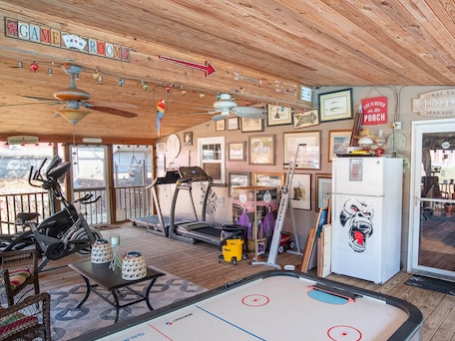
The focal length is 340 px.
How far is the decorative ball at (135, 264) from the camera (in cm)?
317.8
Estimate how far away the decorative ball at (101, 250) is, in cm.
361.3
